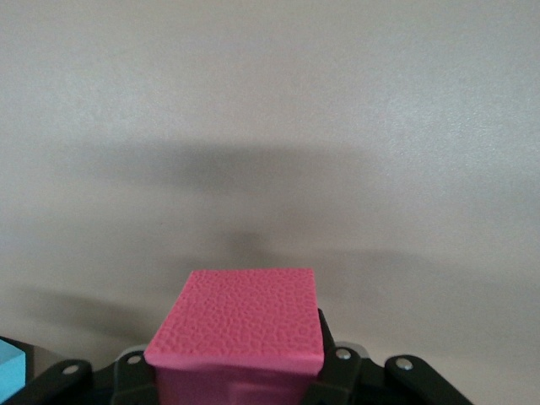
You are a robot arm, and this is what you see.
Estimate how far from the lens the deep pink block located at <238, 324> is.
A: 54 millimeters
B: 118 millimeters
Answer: B
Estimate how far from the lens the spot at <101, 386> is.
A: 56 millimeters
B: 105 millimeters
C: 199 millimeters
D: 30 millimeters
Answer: B
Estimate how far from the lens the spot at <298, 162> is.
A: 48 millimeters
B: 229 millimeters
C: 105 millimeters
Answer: B
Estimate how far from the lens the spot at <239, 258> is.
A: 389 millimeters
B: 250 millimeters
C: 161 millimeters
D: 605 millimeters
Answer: B
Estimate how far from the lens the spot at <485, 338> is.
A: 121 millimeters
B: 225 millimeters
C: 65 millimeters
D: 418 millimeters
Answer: B
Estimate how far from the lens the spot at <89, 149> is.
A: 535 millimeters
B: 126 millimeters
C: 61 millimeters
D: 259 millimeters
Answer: D
